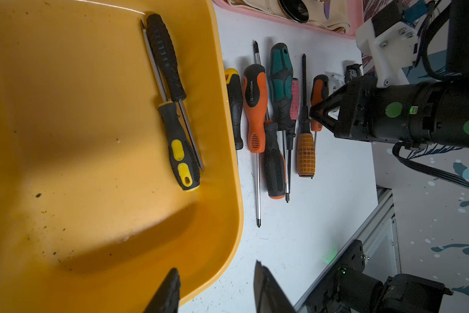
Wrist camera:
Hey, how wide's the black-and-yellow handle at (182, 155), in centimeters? I'd say 2.1 centimeters.
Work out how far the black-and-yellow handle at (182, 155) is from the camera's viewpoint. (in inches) Somewhere near 7.4 inches.
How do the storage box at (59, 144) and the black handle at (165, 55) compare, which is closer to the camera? The storage box is in front.
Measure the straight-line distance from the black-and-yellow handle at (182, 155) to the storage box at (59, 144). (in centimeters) Just about 9.6 centimeters.
